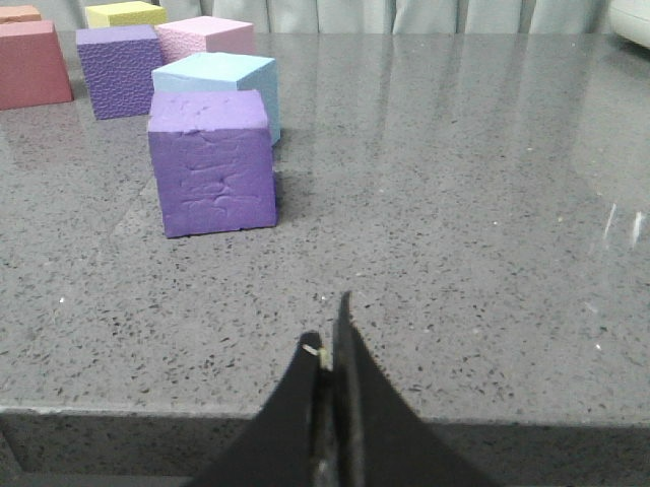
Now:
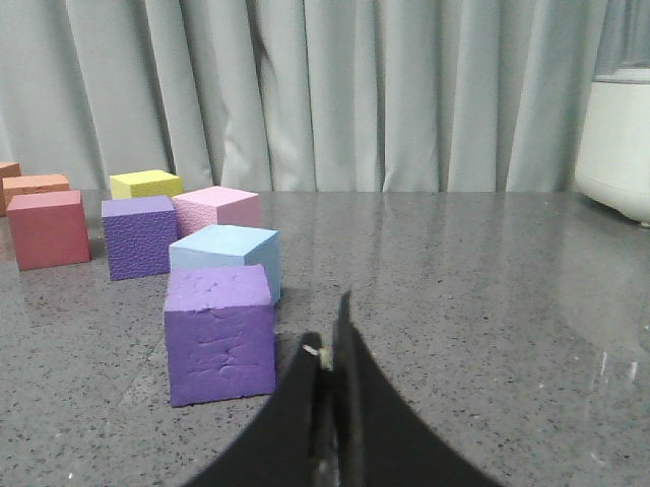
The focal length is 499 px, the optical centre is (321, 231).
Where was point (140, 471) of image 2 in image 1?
[136, 296]
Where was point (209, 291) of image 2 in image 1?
[198, 114]
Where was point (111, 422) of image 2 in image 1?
[102, 252]
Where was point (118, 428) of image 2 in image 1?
[110, 257]
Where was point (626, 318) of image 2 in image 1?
out of view
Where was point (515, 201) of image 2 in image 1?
[539, 42]
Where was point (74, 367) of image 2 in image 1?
[61, 201]
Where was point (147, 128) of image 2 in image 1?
out of view
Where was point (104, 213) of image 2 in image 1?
[79, 42]
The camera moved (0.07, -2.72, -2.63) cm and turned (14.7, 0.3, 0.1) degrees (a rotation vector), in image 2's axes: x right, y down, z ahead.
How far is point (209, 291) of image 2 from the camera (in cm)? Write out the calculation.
In image 1: (198, 114)
Lens distortion: small
With the camera's turn undone = (198, 114) rotated by (-14.7, -0.3, -0.1) degrees = (198, 244)
Disparity in y = 244 − 291 = -47 px
Pixels from centre = 244 − 231 = 13 px
Depth = (focal length × move down − pixels from centre × move ahead) / disparity = (499 × (-2.72) − 13 × (-2.63)) / (-47) = (-1357.28 − (-34.19)) / (-47) = -1323.09 / (-47) = 28.2 cm
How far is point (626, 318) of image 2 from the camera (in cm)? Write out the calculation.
In image 1: out of view, so can't triangulate
Depth by eye ≈ 38.2 cm
